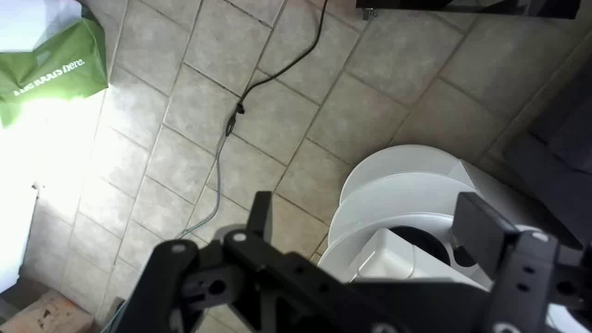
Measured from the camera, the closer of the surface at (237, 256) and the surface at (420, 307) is the surface at (420, 307).
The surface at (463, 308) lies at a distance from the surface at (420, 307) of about 0.01 m.
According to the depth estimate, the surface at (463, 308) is 0.09 m from the camera.
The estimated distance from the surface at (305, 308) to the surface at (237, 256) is 0.03 m.
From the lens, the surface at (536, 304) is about 0.08 m away.
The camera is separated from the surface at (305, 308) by 0.08 m.
